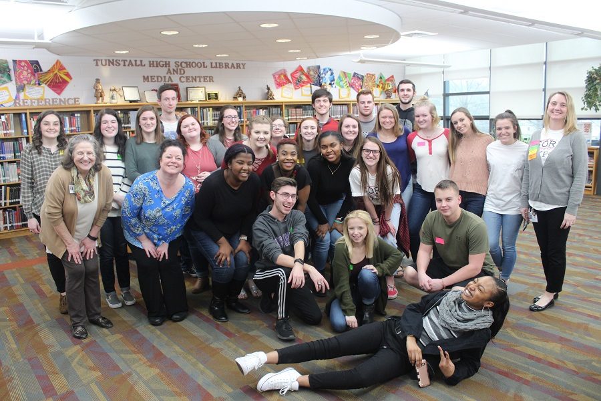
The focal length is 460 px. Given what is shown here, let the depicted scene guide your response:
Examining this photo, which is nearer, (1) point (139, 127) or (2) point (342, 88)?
(1) point (139, 127)

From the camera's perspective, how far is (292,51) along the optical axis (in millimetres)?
6922

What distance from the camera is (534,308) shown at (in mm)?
3332

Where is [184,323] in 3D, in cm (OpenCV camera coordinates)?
(-84, 89, 329)

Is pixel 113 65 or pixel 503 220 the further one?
pixel 113 65

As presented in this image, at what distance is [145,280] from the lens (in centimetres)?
325

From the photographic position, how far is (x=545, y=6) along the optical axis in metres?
5.58

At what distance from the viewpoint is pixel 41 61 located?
259 inches

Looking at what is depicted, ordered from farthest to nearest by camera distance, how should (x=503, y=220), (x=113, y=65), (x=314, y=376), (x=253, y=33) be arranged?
(x=113, y=65)
(x=253, y=33)
(x=503, y=220)
(x=314, y=376)

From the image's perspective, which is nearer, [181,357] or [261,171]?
[181,357]

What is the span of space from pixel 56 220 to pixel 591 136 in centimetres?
860

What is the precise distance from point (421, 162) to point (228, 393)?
231 cm

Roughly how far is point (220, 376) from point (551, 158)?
101 inches

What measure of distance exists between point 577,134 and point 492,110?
7351 millimetres

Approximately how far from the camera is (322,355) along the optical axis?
2430 mm

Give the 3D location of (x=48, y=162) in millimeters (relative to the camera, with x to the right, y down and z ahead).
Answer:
(-2026, -309, 3660)

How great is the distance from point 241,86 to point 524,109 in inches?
227

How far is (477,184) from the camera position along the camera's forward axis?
3.49 m

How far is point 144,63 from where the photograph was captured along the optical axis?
7535 millimetres

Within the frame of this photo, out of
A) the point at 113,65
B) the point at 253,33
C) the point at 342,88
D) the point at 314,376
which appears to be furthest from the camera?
the point at 342,88

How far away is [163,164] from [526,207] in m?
2.57

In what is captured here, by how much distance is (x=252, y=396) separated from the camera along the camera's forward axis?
238 centimetres

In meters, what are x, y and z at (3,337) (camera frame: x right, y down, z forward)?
(-2.04, 0.94, 3.13)
